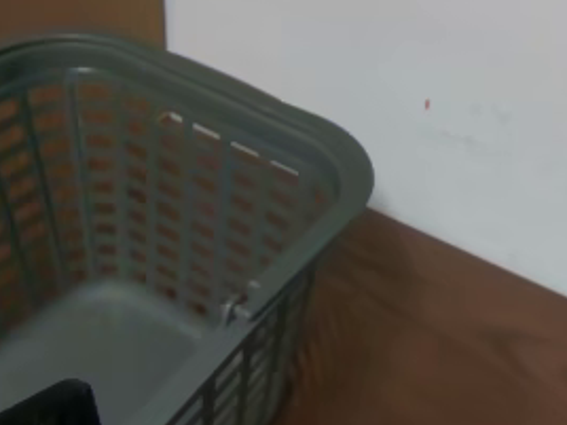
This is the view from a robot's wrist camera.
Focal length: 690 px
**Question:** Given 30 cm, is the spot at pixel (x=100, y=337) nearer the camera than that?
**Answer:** no

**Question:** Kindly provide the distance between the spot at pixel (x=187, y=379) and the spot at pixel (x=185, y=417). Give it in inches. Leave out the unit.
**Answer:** 1.4

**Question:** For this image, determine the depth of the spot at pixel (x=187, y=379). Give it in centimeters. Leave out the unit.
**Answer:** 34.0

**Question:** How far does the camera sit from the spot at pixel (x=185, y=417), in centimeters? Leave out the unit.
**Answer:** 36.4

